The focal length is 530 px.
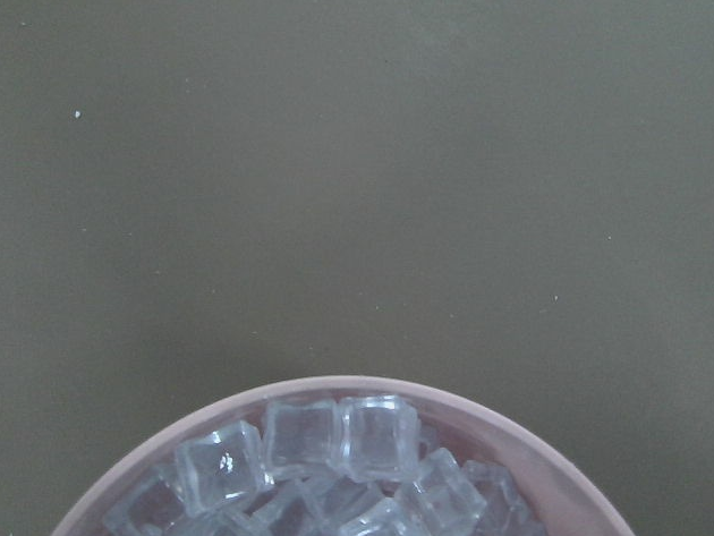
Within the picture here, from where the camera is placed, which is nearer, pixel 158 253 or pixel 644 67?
pixel 158 253

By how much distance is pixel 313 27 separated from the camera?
0.916 ft

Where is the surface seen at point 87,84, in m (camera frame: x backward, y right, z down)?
(-0.271, -0.138, -0.095)

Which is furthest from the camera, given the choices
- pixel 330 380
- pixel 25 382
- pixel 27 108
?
pixel 27 108

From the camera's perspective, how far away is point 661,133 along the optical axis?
10.77 inches

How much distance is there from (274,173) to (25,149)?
0.414 ft

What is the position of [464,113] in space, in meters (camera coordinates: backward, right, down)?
(-0.273, 0.055, -0.080)

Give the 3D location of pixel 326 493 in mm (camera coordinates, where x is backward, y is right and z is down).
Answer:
(-184, -11, 79)

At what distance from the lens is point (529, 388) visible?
9.92 inches

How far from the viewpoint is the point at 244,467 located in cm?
17.6

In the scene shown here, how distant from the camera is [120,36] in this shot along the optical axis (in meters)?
0.276

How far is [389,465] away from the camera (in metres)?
0.180

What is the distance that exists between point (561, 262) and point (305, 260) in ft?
0.417

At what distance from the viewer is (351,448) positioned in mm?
178

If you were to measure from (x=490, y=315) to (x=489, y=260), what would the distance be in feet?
0.090

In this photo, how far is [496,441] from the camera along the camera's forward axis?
0.176 meters

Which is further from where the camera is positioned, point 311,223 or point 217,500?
point 311,223

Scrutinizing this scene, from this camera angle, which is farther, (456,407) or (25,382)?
(25,382)

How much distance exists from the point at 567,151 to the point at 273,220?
154 mm

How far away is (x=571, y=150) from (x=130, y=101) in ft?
0.747

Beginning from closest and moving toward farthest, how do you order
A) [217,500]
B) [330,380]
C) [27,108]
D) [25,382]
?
1. [330,380]
2. [217,500]
3. [25,382]
4. [27,108]

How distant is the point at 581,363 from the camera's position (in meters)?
0.254

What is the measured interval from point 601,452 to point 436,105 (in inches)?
7.42
